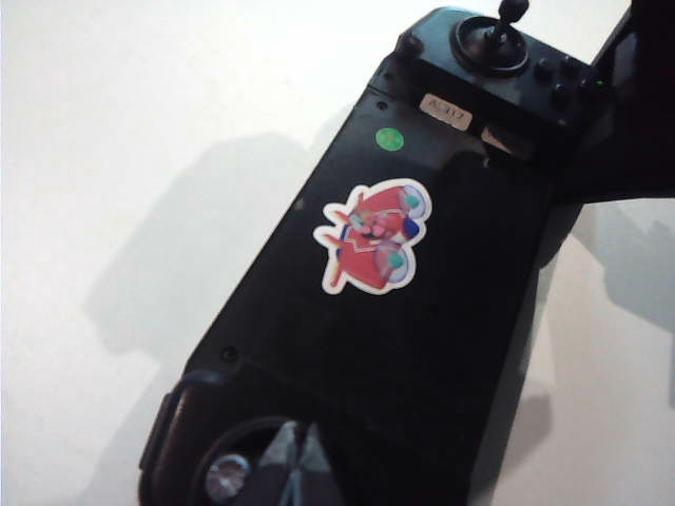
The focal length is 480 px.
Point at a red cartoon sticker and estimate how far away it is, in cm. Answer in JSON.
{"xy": [369, 237], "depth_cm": 14.6}
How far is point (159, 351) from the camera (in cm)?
14.5
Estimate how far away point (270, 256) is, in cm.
13.7
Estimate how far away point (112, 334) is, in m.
0.143
